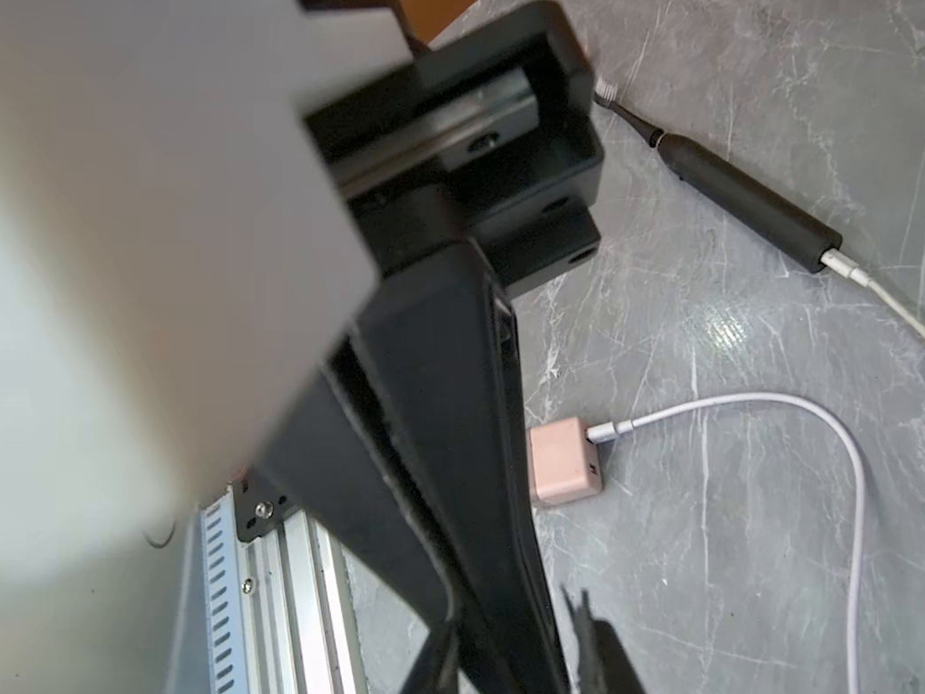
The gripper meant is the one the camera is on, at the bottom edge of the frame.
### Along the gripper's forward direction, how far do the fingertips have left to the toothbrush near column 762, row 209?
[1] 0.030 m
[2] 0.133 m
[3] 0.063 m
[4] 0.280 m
[4] 0.280 m

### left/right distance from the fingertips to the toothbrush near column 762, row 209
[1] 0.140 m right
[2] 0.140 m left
[1] 0.140 m right

